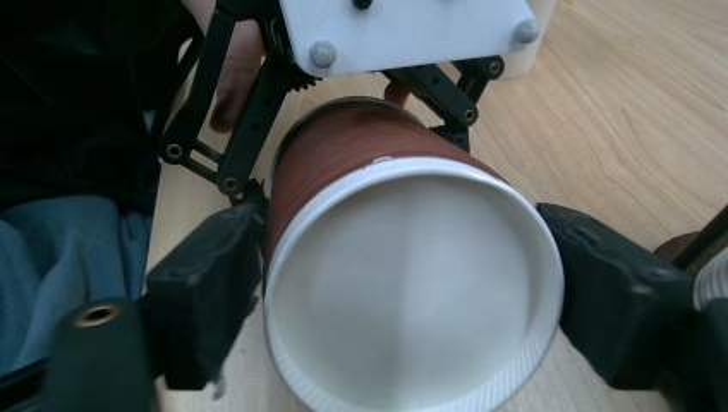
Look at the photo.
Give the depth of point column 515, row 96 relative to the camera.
Seen from the camera, point column 515, row 96 lies at a depth of 11.5 inches.

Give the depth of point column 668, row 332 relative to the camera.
Seen from the camera, point column 668, row 332 lies at a depth of 2.5 inches.

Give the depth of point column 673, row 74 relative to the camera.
Seen from the camera, point column 673, row 74 lies at a depth of 11.3 inches.

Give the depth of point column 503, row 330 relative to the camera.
Seen from the camera, point column 503, row 330 lies at a depth of 3.2 inches.

